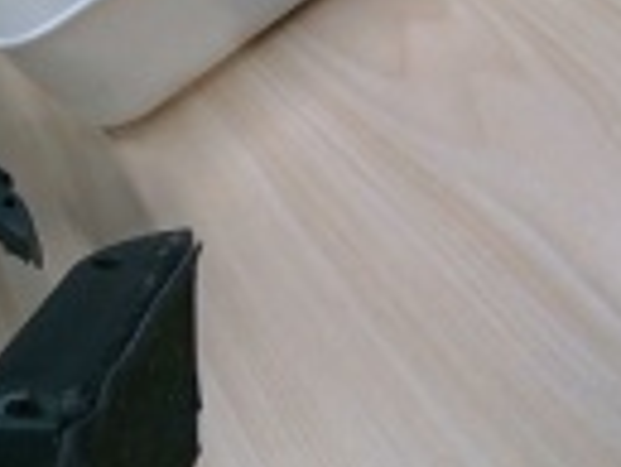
- Tell me the distance from the viewpoint to the spot at pixel column 305, row 257. Answer in mm. Number only.
= 273
- Which is nearer to us in this shot, the spot at pixel column 291, row 194 or the spot at pixel column 113, row 358?
= spot at pixel column 113, row 358
- I'd like the distance from the camera to the spot at pixel column 286, row 281. Answer in mm. Number only.
= 271
- How far away from the viewer does the spot at pixel column 64, row 175 sit, in mm? Number only.
= 343
- closer to camera: the spot at pixel column 194, row 79 or the spot at pixel column 36, row 373?
= spot at pixel column 36, row 373
- how far is it the spot at pixel column 194, row 79 to the spot at pixel column 305, row 257
Answer in mm. Number only.
= 87
